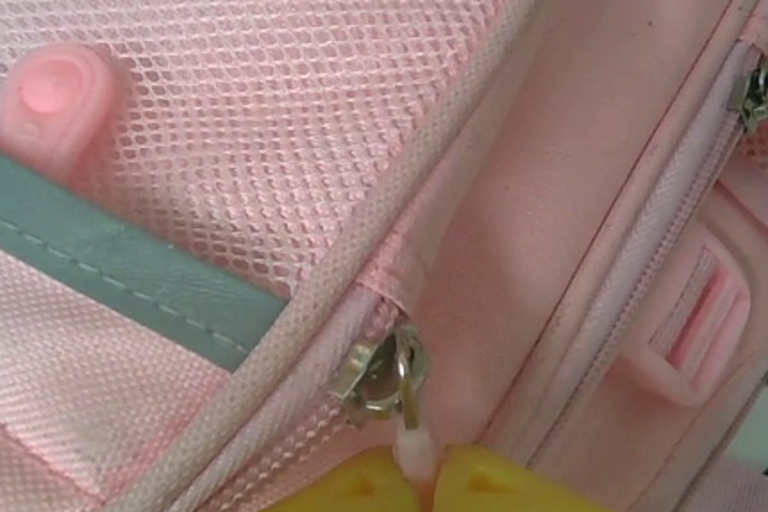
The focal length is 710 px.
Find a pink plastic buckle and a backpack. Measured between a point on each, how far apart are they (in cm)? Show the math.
Pink plastic buckle: pixel (56, 99), depth ≈ 9.2 cm
Backpack: pixel (295, 134), depth ≈ 9.2 cm
Difference in the image plane ≈ 3.2 cm
Depth difference = 9.2 - 9.2 = 0.0 cm
Distance = sqrt(difference in the image plane^2 + depth difference^2) = sqrt(3.2^2 + 0.0^2) = 3.2 cm
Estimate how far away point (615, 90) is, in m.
0.108
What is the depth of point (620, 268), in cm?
10.3
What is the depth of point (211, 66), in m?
0.095
